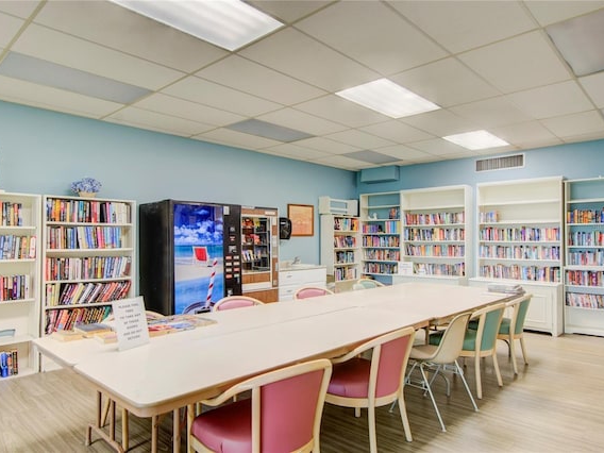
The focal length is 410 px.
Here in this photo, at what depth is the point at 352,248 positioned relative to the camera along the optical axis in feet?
26.8

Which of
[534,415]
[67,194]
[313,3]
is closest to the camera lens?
[313,3]

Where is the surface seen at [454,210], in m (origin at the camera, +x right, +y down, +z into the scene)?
(2.78, -0.30, 7.52)

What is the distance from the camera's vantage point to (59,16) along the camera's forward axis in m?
2.55

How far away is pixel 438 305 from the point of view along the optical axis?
12.7 feet

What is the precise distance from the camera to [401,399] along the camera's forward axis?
8.78ft

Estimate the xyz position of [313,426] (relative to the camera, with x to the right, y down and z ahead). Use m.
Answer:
(0.05, 0.97, 1.97)

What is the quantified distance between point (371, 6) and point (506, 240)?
536cm

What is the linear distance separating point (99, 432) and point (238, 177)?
169 inches

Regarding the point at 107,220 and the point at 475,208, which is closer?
the point at 107,220

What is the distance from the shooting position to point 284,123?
5016mm

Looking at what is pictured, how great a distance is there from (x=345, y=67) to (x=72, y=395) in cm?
367

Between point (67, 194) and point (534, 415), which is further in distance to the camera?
point (67, 194)

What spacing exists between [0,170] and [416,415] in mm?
4577

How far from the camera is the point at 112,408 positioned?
2593 mm

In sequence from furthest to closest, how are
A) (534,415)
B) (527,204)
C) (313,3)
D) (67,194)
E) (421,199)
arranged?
(421,199) > (527,204) > (67,194) > (534,415) > (313,3)

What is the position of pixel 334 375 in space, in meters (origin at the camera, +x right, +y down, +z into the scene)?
(0.21, 0.98, 2.70)

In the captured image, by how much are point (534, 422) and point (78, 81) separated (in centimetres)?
467

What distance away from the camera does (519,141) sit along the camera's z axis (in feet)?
20.1

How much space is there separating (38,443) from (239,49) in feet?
10.2

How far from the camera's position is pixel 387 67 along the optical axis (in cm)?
339

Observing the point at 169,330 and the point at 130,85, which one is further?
the point at 130,85

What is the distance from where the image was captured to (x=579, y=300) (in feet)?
19.8
